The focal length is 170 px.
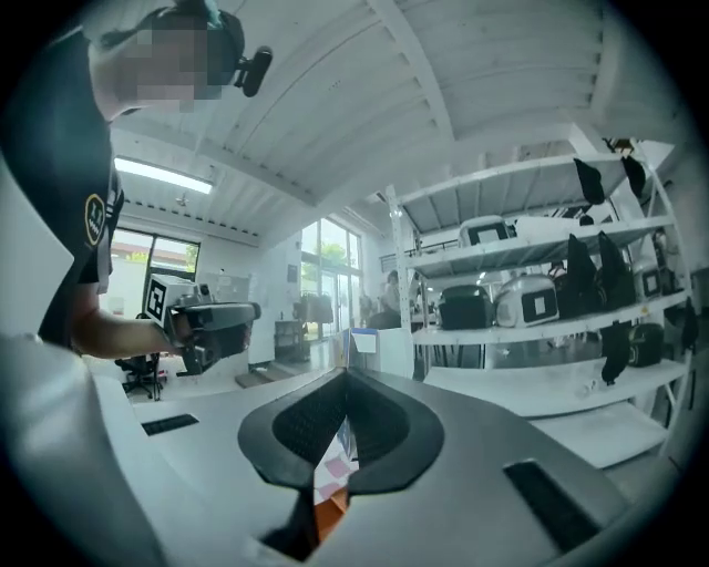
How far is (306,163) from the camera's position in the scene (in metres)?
1.725

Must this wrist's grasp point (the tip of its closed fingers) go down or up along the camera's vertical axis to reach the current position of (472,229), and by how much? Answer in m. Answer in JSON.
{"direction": "up", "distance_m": 0.376}

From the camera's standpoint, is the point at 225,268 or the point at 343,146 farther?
the point at 225,268

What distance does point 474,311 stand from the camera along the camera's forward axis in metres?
0.811

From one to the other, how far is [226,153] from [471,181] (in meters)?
2.282

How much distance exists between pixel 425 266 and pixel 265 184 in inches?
79.94

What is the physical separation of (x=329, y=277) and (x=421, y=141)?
4216 millimetres

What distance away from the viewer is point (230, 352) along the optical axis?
0.799 ft

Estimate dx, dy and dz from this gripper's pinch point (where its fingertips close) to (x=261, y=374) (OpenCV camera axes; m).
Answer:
(-1.461, 1.426, 2.212)

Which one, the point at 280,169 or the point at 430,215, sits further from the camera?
the point at 280,169

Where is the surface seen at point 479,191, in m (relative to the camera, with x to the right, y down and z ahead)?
(0.792, -0.582, 0.820)

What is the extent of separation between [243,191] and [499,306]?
306.8 centimetres

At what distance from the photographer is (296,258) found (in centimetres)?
426.4

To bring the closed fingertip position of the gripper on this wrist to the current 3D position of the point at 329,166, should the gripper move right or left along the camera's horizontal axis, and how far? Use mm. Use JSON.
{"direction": "left", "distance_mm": 280}

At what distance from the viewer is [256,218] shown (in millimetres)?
2736

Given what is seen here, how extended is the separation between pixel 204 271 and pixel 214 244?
799 millimetres

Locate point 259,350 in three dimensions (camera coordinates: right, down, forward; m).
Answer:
(-1.696, 1.222, 2.708)

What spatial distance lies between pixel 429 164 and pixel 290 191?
1739 millimetres

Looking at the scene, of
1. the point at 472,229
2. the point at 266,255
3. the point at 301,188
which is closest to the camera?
the point at 472,229

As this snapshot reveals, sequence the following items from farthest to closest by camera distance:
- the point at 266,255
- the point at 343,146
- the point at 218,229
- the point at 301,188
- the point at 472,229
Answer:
the point at 266,255, the point at 218,229, the point at 301,188, the point at 343,146, the point at 472,229

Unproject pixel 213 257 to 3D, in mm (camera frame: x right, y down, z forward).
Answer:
(-2690, -508, 2659)

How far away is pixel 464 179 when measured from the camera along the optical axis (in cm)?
75.5

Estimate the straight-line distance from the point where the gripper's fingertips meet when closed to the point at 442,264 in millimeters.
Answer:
1007

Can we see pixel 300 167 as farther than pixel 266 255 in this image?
No

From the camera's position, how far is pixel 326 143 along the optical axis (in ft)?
4.868

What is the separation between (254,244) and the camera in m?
3.295

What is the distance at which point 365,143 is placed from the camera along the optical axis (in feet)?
4.957
